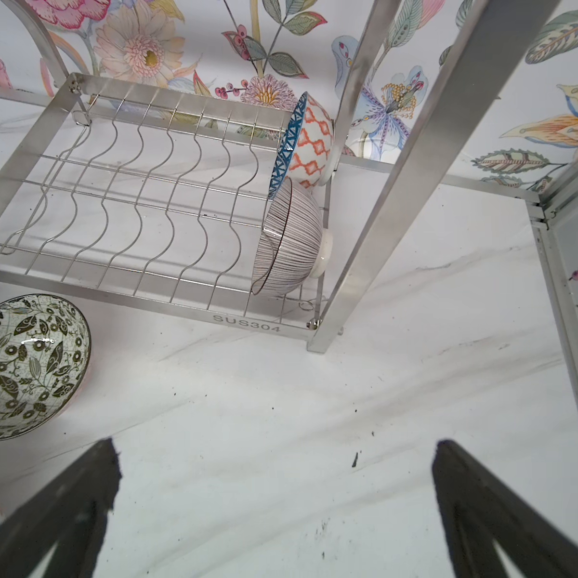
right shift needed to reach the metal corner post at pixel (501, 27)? Yes
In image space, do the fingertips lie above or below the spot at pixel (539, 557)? The fingertips appear above the spot at pixel (539, 557) in the picture.
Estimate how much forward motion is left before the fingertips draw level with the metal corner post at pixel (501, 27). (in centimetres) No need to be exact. The metal corner post at pixel (501, 27): 6 cm.
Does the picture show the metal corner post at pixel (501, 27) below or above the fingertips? In the picture, the metal corner post at pixel (501, 27) is above the fingertips.
